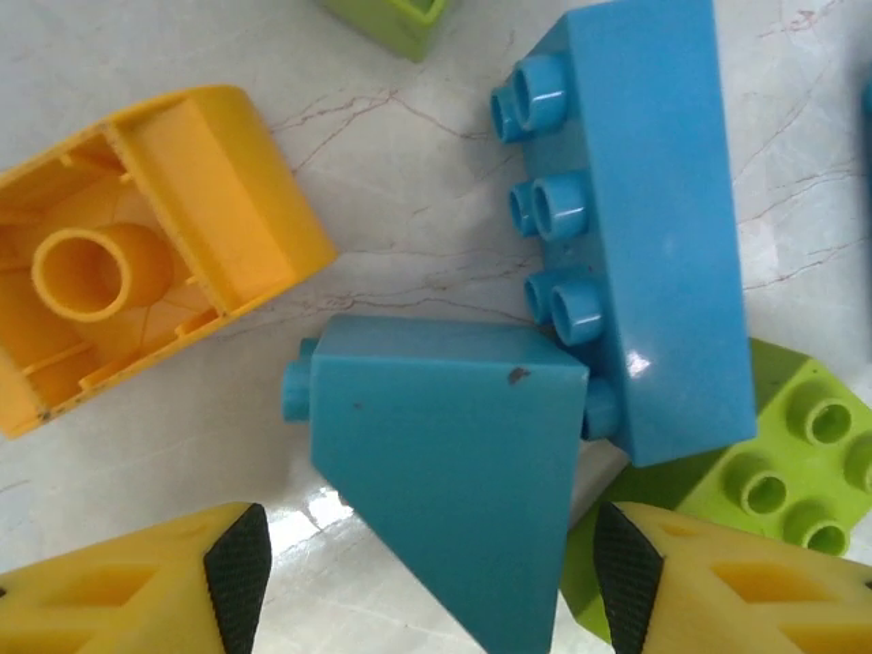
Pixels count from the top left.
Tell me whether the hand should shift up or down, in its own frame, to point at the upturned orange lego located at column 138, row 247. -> up
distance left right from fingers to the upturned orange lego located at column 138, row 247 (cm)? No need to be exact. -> left 4 centimeters
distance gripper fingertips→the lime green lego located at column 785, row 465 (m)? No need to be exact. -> 0.06 meters
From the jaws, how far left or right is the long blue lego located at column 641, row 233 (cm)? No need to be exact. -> right 3 centimeters
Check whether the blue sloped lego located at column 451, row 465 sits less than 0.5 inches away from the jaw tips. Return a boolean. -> false
